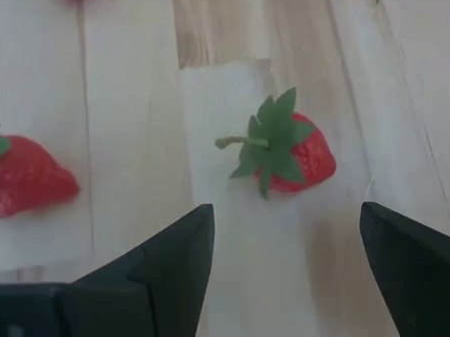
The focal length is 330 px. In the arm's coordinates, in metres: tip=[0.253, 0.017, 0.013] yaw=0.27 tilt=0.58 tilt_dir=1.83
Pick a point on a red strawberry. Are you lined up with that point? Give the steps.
Red strawberry: pixel (285, 153)
Going straight down, the gripper lands at: (280, 218)
Error right in the image ≈ 0.000 m
Error up in the image ≈ 0.024 m
Image right, in the arm's axes = (cos(yaw), sin(yaw)) = (cos(0.27), sin(0.27)) = (0.964, 0.267)
Image up, in the arm's axes = (-sin(yaw), cos(yaw)) = (-0.267, 0.964)
Move = error right × image right + error up × image up = 0.000 × (0.964, 0.267) + 0.024 × (-0.267, 0.964) = (-0.006, 0.023) m
Goal = tip + move = (0.253, 0.017) + (-0.006, 0.023) = (0.247, 0.040) m
Length of the move = √((-0.006)² + 0.023²) = 0.024 m
Lined up (within 0.02 m)? 0.024 ≥ 0.02, so no
